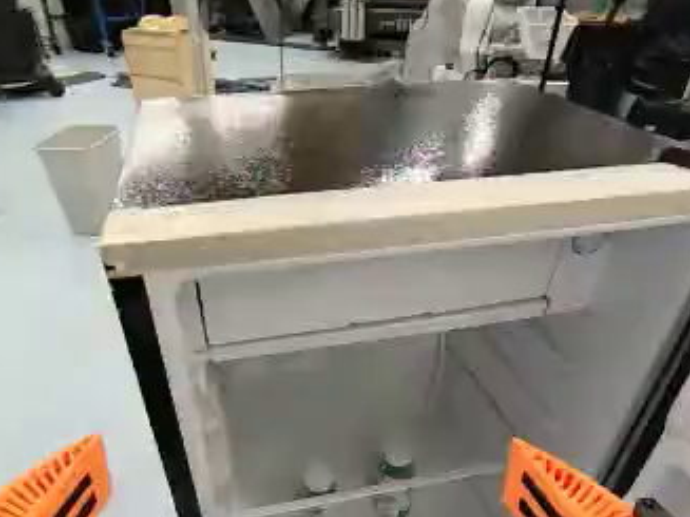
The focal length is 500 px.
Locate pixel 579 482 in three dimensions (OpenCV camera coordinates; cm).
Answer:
(7.0, 6.7, 14.6)

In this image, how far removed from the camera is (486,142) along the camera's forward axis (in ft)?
1.508

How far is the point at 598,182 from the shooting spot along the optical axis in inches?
14.87

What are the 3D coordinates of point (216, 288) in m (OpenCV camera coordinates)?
(-0.097, 0.023, 0.376)

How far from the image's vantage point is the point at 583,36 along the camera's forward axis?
102.97 inches

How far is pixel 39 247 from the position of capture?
203.4 centimetres

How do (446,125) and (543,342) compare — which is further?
(543,342)

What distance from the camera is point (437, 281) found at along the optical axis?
45.7 centimetres

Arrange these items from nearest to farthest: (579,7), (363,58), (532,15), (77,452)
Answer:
(77,452)
(532,15)
(579,7)
(363,58)

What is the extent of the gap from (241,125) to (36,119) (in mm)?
4197

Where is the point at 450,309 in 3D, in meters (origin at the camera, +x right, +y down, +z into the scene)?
(0.100, 0.050, 0.482)

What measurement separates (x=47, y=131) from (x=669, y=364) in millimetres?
4062

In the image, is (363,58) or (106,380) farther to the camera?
(363,58)

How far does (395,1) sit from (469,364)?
18.644ft

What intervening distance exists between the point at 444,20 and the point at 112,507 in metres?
2.890

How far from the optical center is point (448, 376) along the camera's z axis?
2.754 feet

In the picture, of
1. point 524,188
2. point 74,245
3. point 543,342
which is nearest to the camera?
point 524,188

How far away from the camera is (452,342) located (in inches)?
32.40

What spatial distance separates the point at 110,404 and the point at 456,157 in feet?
3.868

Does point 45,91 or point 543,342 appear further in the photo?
point 45,91

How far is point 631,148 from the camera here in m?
0.447

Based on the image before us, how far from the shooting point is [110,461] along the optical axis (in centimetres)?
108.4

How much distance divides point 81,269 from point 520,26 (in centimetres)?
225.6
